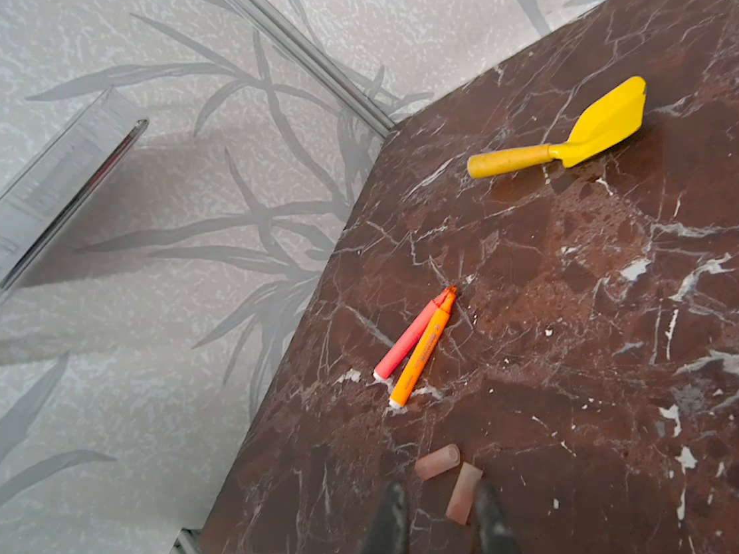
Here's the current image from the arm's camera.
Between the claim that the orange pen located at (438, 323) is further left than the yellow toy shovel located at (611, 118) and the claim that the yellow toy shovel located at (611, 118) is further left than the orange pen located at (438, 323), which is correct, the first claim or the second claim?
the first claim

To drag a cursor across this photo from the orange pen located at (438, 323) to the yellow toy shovel located at (611, 118), which way would you move the mouse, left or right?
right

